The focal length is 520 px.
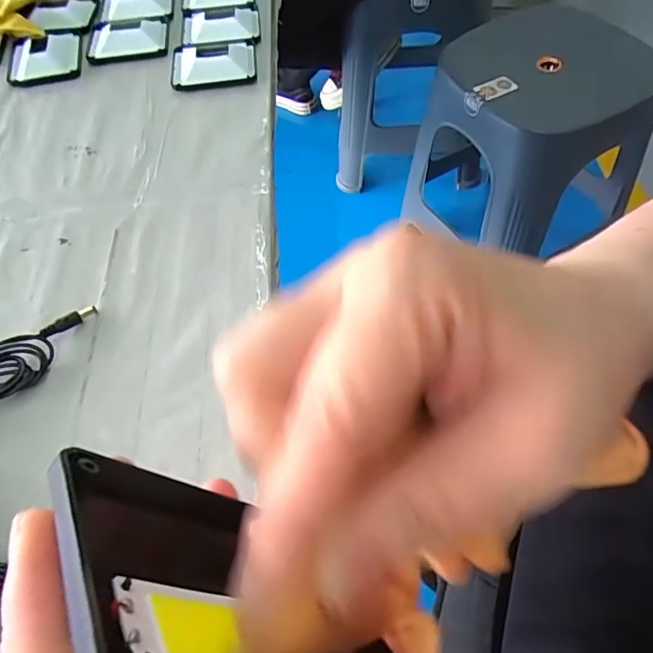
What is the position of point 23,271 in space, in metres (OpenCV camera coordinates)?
(-0.222, -0.041, 0.377)

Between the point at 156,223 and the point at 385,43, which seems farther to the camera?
the point at 385,43

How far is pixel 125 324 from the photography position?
13.62 inches

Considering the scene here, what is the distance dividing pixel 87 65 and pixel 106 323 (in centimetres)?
31.4

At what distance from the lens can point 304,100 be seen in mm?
1618

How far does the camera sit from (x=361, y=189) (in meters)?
1.474

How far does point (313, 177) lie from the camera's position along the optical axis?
1.479m

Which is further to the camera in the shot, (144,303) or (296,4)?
(296,4)

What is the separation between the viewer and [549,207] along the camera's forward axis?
105.0 cm

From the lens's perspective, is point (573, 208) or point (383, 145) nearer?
point (573, 208)

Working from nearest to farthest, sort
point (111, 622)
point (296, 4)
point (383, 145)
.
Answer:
point (111, 622) → point (296, 4) → point (383, 145)

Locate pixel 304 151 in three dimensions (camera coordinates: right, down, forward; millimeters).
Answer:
(-63, -513, 1510)

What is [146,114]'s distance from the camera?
0.464 meters

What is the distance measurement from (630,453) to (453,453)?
2.37 inches

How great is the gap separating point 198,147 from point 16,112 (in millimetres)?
175

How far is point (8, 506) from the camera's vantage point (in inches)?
11.22

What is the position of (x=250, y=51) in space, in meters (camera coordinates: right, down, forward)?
(-0.074, -0.265, 0.497)

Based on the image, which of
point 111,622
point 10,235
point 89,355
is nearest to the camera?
point 111,622

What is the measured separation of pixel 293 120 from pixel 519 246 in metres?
0.835

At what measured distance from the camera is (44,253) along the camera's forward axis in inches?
15.18

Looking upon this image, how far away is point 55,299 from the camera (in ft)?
1.181

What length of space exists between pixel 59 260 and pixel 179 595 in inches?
12.96

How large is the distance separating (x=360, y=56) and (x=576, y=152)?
53.2 centimetres
